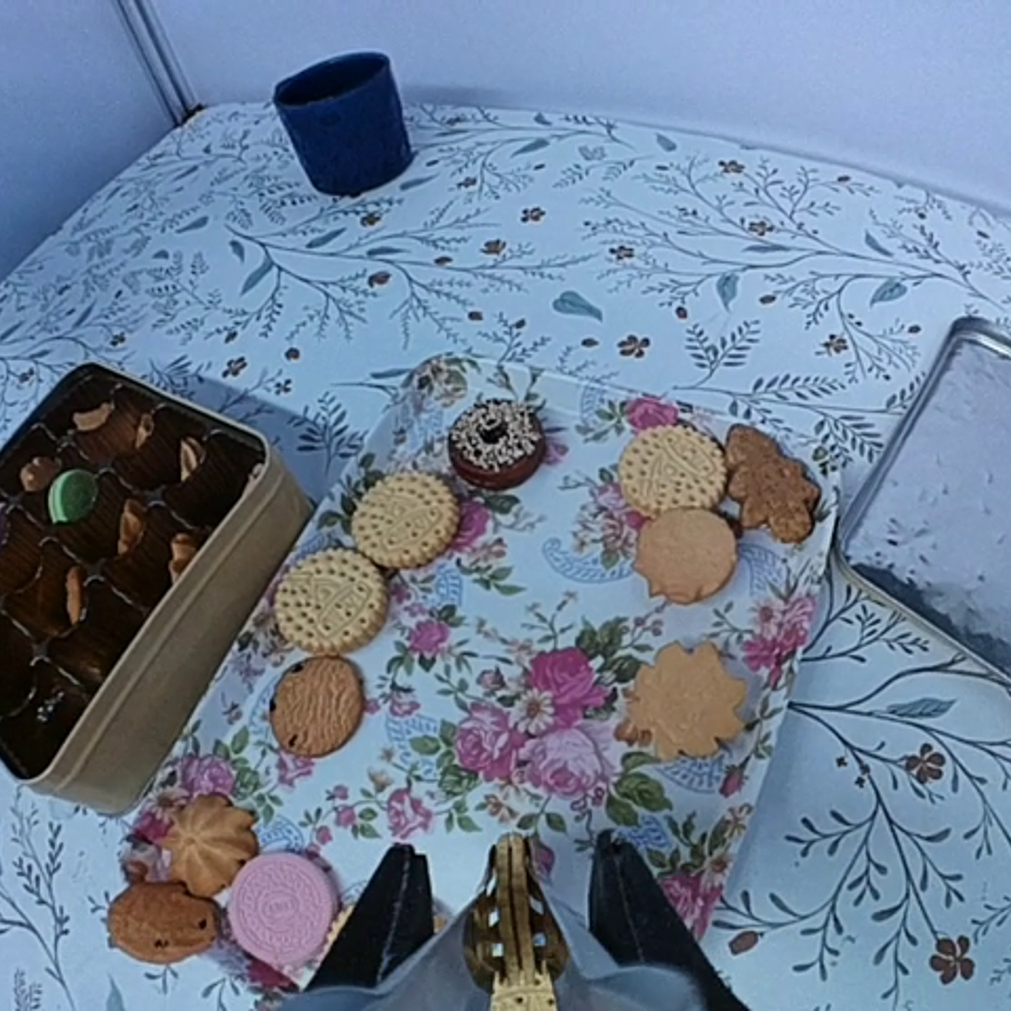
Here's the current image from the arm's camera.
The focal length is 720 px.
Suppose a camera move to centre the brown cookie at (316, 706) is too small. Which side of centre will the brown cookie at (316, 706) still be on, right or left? left
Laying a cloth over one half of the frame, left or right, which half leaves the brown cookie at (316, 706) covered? left
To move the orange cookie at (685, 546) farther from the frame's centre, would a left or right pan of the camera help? left
